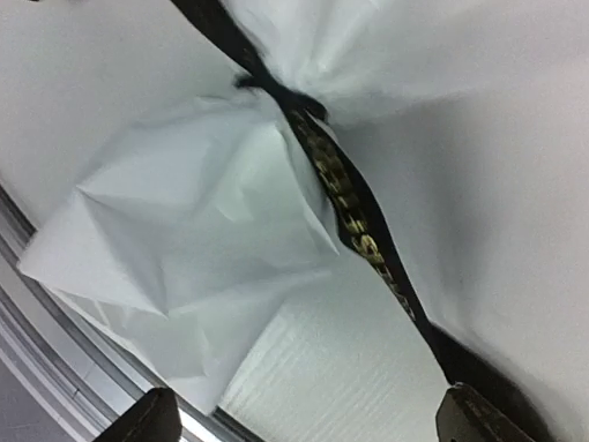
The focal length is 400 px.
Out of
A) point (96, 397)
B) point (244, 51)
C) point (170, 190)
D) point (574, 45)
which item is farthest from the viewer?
point (96, 397)

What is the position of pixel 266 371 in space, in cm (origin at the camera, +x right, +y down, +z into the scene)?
(-1.6, 8.5, 21.5)

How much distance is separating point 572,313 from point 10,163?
0.378 m

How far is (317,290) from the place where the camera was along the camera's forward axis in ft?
0.686

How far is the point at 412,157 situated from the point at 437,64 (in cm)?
5.5

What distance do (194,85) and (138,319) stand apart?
0.433 feet

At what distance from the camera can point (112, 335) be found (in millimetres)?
151

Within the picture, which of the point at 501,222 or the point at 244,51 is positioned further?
the point at 501,222

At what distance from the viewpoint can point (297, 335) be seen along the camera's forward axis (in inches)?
8.33

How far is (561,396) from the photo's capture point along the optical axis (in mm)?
195

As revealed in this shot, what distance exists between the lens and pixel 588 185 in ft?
0.616

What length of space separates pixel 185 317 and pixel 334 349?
9.5 centimetres

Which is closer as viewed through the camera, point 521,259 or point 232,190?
point 232,190

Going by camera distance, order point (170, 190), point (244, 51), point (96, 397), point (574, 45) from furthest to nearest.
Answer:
point (96, 397) → point (574, 45) → point (244, 51) → point (170, 190)

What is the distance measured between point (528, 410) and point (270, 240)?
0.194m

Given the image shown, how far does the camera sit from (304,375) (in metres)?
0.212

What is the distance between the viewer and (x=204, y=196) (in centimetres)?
14.2

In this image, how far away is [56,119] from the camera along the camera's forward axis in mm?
224

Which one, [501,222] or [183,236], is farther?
[501,222]

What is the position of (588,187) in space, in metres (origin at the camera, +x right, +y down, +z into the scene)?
(0.171, -0.019, 0.188)

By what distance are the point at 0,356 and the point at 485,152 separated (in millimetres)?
345

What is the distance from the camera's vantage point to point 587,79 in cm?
18.4

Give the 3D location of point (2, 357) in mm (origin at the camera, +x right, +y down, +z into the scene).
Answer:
(-211, 99, 224)
